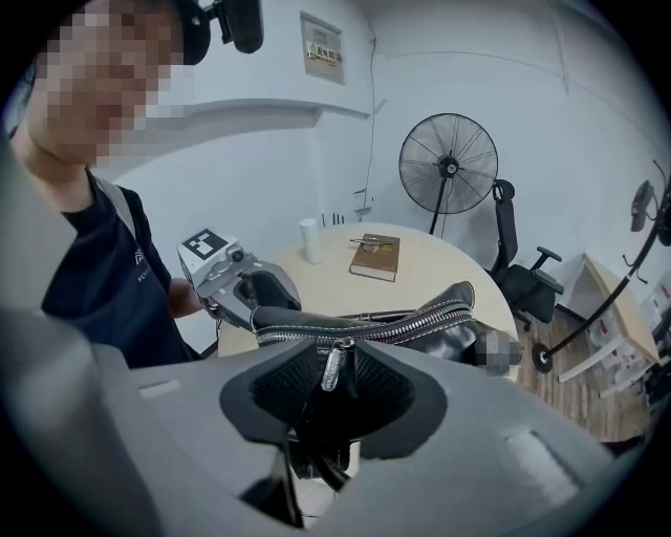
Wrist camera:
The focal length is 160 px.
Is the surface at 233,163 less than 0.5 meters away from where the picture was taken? Nope.
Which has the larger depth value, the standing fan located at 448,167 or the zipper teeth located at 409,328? The standing fan.
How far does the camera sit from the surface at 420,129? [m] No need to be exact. 0.83 meters.
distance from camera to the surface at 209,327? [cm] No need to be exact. 98 centimeters.
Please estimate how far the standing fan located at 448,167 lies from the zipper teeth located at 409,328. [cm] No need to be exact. 131 centimeters.
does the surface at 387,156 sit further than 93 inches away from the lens Nope.
